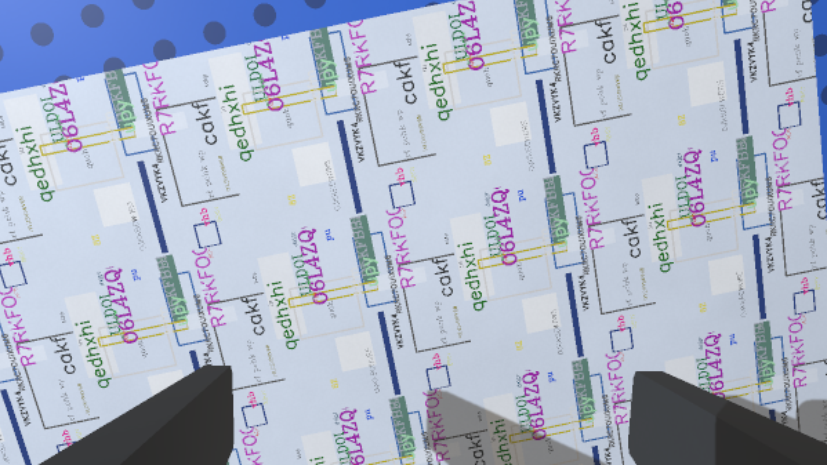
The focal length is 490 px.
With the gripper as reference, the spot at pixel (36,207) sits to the left.
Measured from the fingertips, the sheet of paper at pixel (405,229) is 6cm away.
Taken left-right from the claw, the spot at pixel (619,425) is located 7cm to the right.
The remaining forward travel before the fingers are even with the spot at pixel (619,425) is 5cm.
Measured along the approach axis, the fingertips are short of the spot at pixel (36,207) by 5cm.
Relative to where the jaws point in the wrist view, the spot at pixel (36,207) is 4cm up.
